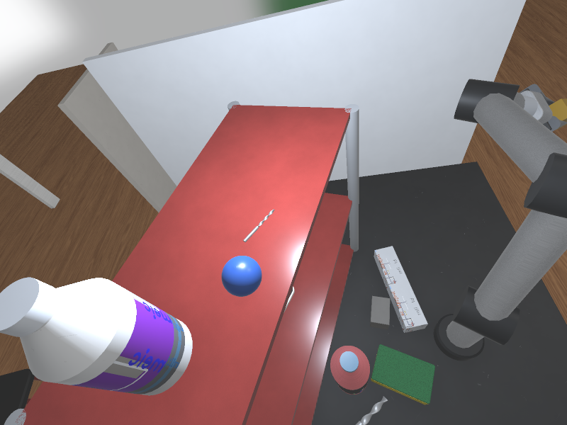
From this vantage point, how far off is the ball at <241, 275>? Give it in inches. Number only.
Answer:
10.5
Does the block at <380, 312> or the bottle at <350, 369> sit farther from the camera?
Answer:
block
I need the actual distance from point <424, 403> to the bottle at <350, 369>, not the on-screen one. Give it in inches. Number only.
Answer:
8.1
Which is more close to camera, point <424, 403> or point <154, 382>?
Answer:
point <154, 382>
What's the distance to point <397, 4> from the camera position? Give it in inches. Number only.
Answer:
24.4
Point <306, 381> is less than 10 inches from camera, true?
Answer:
No.
